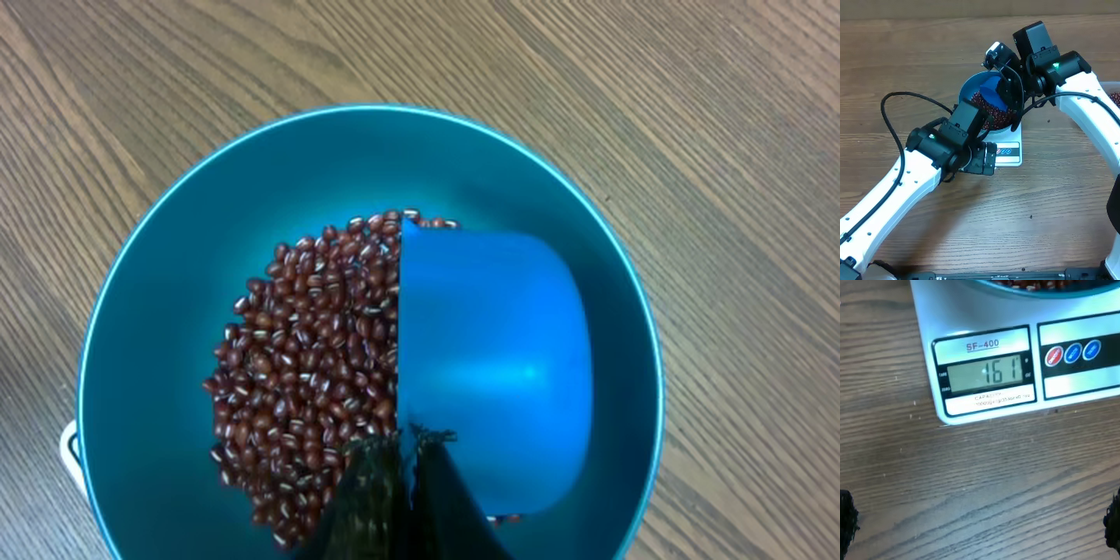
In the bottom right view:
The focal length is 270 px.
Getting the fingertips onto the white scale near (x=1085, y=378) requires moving 0.073 m to the right, 0.006 m up and 0.121 m forward.
